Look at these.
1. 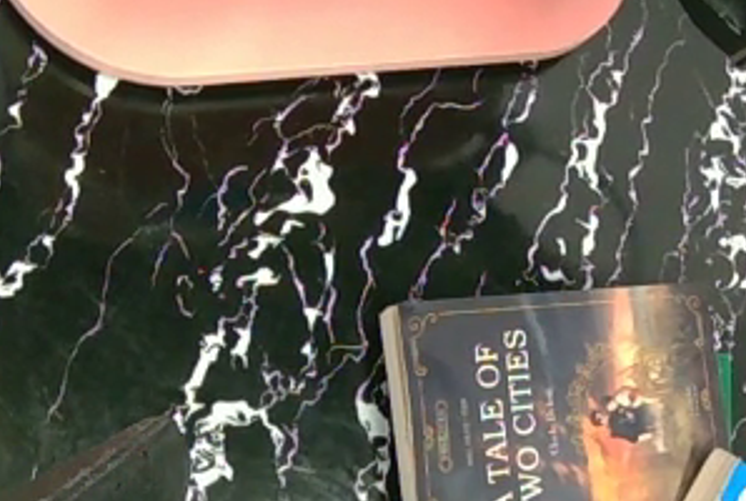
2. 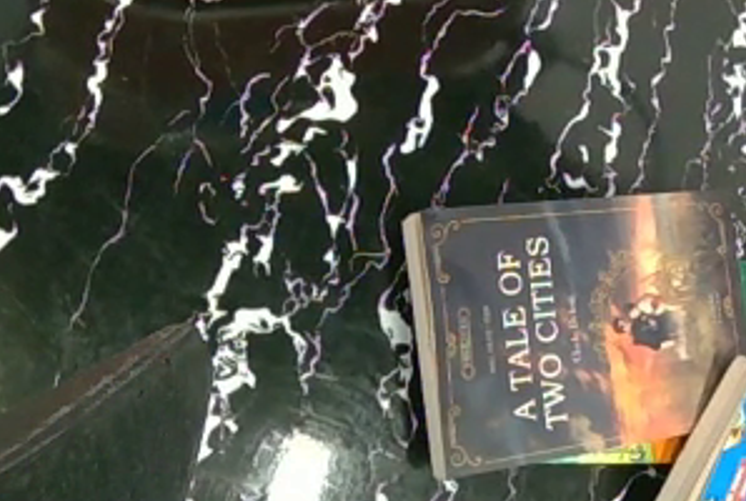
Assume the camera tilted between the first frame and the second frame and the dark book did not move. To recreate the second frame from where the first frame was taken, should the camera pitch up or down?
down
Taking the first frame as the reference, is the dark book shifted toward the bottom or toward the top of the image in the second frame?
toward the top
